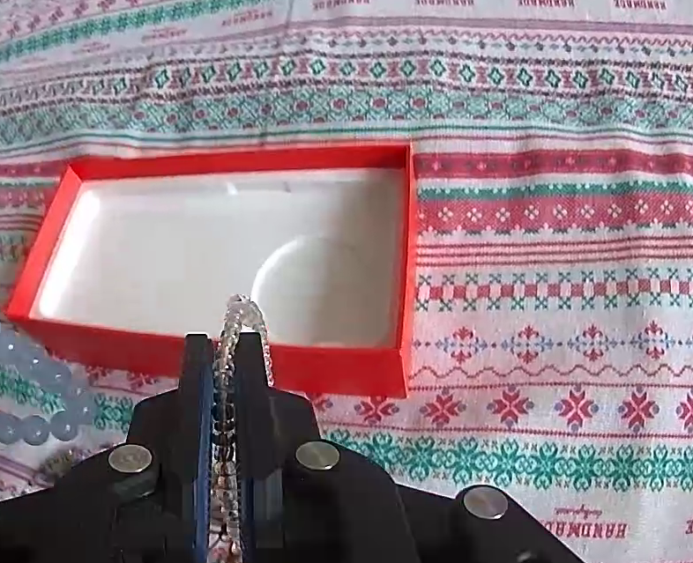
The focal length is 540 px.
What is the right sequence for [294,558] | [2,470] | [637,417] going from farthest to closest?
[2,470], [637,417], [294,558]

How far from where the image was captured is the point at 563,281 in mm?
243

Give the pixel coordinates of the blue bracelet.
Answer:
[12,411]

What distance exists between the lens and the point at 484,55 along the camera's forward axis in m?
0.31

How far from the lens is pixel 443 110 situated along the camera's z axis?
11.25 inches

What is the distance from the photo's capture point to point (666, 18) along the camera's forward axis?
0.30m

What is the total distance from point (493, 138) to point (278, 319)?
15.0cm

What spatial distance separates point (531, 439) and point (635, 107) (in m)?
0.20

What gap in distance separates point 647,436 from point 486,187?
0.486 feet

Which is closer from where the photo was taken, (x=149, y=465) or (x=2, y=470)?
(x=149, y=465)

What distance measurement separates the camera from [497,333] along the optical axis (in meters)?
0.24

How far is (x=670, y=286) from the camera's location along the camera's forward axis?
0.22 meters

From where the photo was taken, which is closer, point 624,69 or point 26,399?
point 26,399

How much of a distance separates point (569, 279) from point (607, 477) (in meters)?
0.09

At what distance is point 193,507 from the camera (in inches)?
2.92

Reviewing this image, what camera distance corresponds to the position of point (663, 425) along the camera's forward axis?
0.20 m

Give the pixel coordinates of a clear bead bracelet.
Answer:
(237,314)

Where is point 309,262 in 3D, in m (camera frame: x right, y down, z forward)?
(-0.016, -0.008, 0.236)

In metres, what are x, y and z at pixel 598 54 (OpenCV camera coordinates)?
(0.169, -0.136, 0.300)
